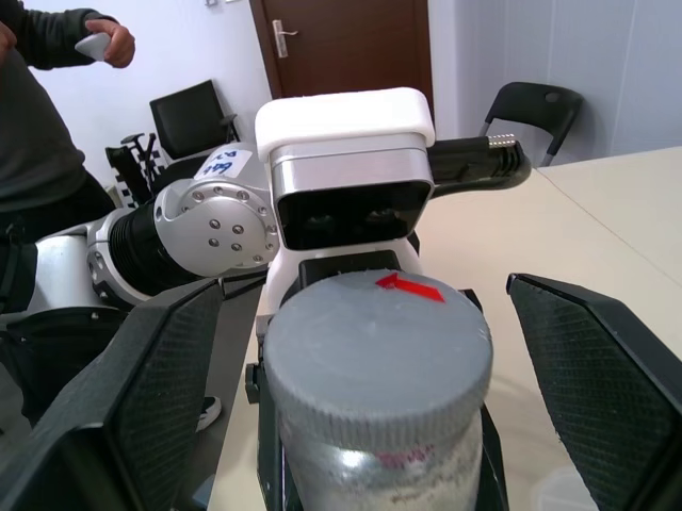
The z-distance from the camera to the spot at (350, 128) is 100 mm.
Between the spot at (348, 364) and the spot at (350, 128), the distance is 56 mm.
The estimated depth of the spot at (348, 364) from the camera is 73 mm.
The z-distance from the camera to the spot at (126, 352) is 65 mm.
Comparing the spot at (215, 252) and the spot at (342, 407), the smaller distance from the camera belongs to the spot at (342, 407).
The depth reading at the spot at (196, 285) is 87 mm.
